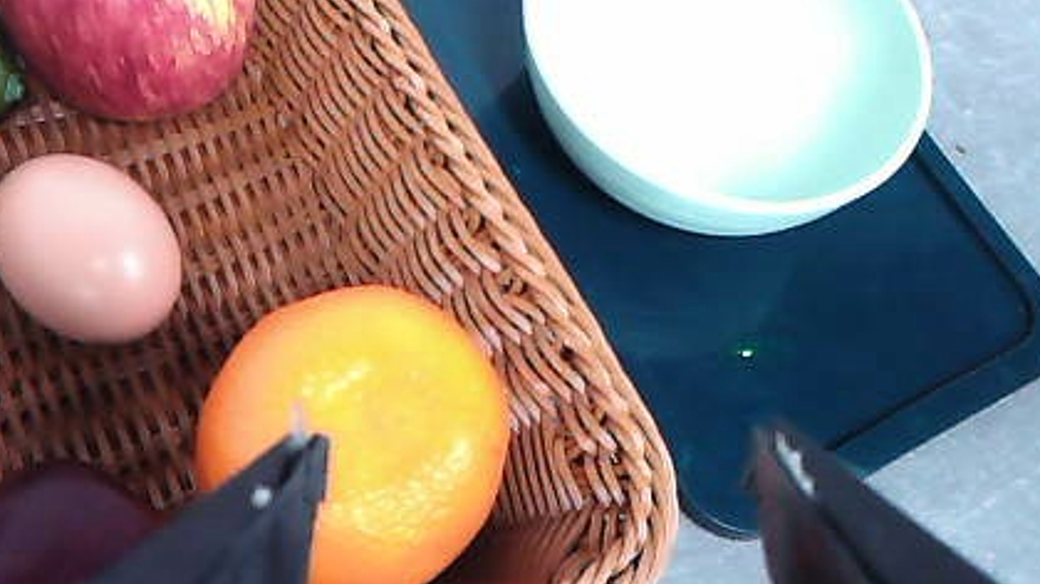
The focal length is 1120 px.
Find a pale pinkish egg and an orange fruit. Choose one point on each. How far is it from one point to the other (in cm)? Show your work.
Pale pinkish egg: pixel (82, 243), depth ≈ 29.2 cm
Orange fruit: pixel (385, 377), depth ≈ 27.0 cm
Gap in the image plane ≈ 8.7 cm
Depth gap = 29.2 - 27.0 = 2.2 cm
Straight-line distance = √(gap in the image plane² + depth gap²) = √(8.7² + 2.2²) = 9.0 cm
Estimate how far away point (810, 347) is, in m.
0.382
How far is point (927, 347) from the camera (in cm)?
39.1
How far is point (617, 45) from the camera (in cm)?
41.4
